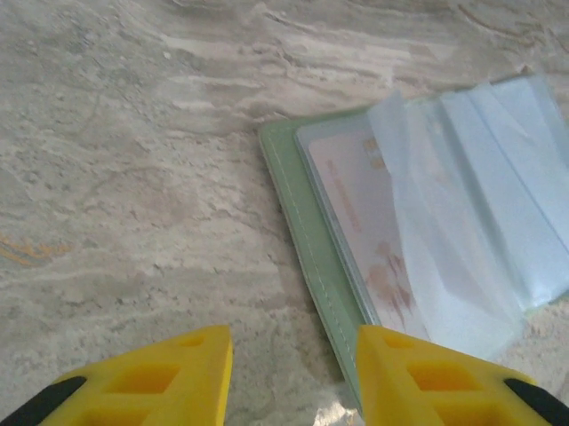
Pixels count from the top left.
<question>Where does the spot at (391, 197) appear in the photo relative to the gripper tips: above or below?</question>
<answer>Above</answer>
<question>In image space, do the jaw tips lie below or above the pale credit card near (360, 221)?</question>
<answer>Below</answer>
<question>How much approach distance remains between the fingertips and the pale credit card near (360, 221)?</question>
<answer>4.8 cm</answer>
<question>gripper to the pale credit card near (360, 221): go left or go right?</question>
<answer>Right</answer>
